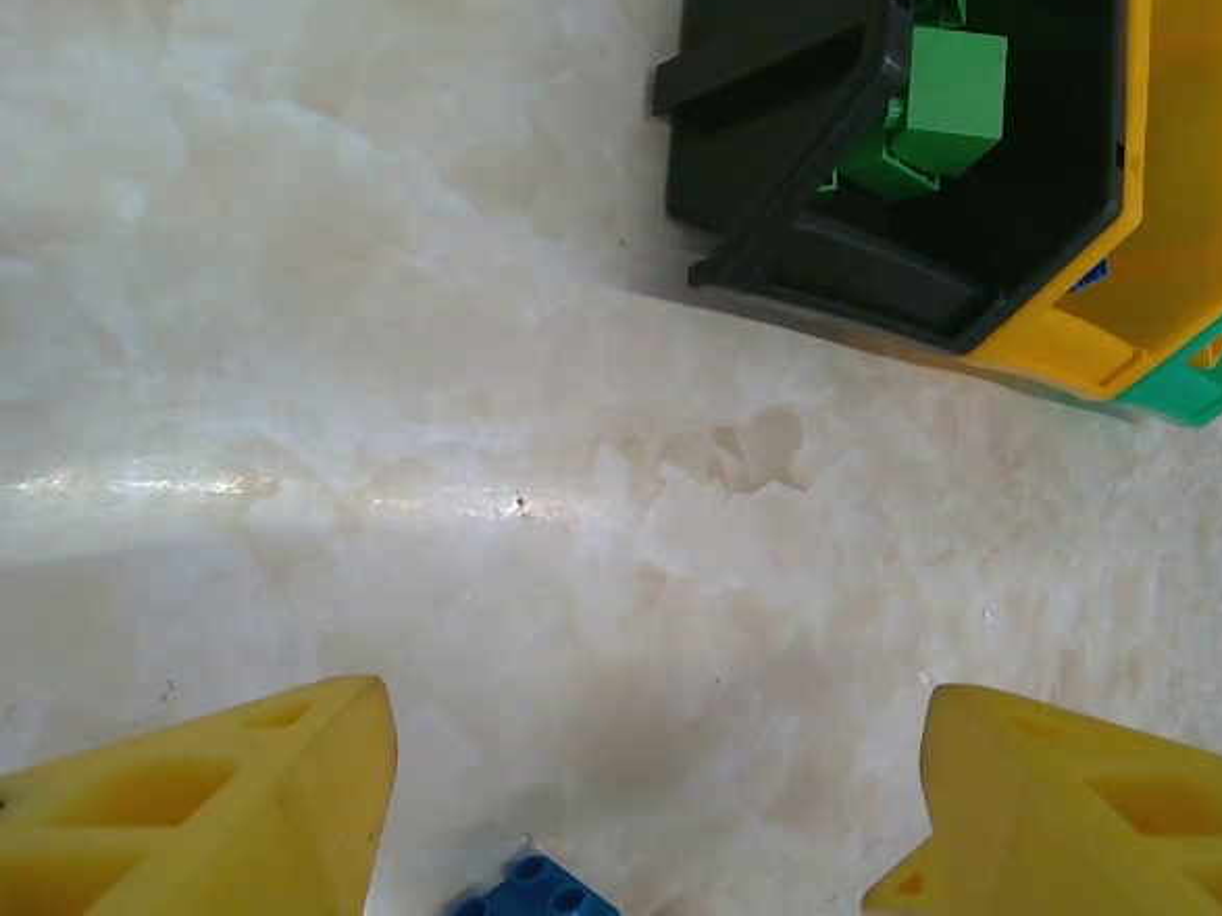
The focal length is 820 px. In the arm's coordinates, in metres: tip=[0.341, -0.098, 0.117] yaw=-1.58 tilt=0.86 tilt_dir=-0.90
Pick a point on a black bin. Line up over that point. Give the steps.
Black bin: pixel (794, 61)
Spot straight below the gripper: (328, 601)
Error right in the image ~ 0.079 m
Error up in the image ~ 0.120 m
Image right, in the arm's axes = (cos(yaw), sin(yaw)) = (cos(-1.58), sin(-1.58)) = (-0.009, -1.000)
Image up, in the arm's axes = (-sin(yaw), cos(yaw)) = (1.000, -0.009)
Move = error right * image right + error up * image up = 0.079 * (-0.009, -1.000) + 0.120 * (1.000, -0.009) = (0.119, -0.080) m
Target = tip + move = (0.341, -0.098) + (0.119, -0.080) = (0.460, -0.178) m
Length of the move = sqrt(0.119**2 + (-0.080)**2) = 0.143 m
Lined up before the move (within 0.02 m)? 0.143 >= 0.02, so no
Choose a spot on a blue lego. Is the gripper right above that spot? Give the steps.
Blue lego: pixel (538, 885)
Spot straight below the gripper: (328, 601)
Error right in the image ~ 0.044 m
Error up in the image ~ -0.069 m
Image right, in the arm's axes = (cos(yaw), sin(yaw)) = (cos(-1.58), sin(-1.58)) = (-0.009, -1.000)
Image up, in the arm's axes = (-sin(yaw), cos(yaw)) = (1.000, -0.009)
Move = error right * image right + error up * image up = 0.044 * (-0.009, -1.000) + (-0.069) * (1.000, -0.009) = (-0.069, -0.043) m
Target = tip + move = (0.341, -0.098) + (-0.069, -0.043) = (0.272, -0.141) m
Length of the move = sqrt((-0.069)**2 + (-0.043)**2) = 0.081 m
Lined up (within 0.02 m)? 0.081 >= 0.02, so no
